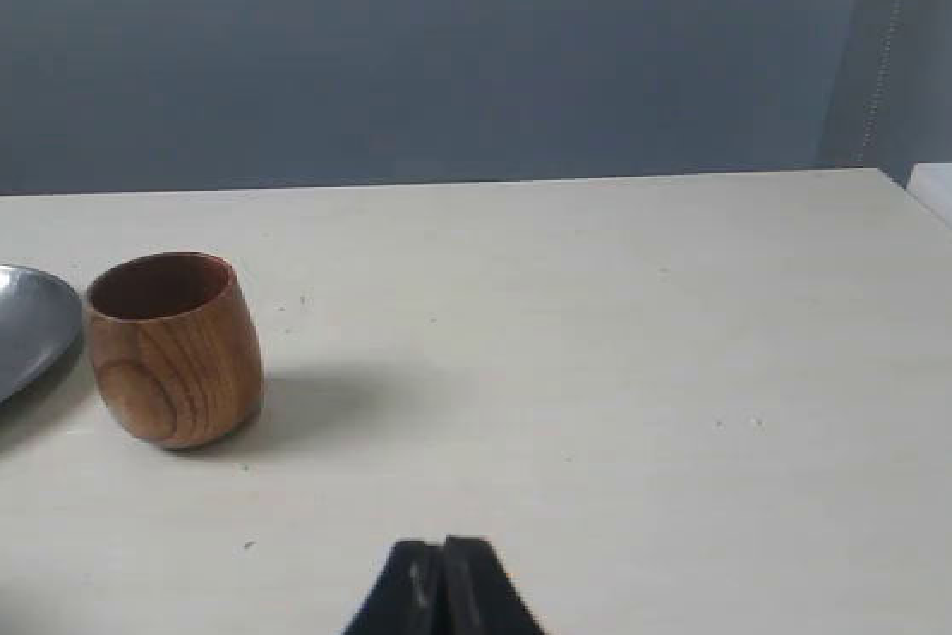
Would you say the cup at column 170, row 335 is wider than 5 cm?
Options: No | Yes
Answer:
Yes
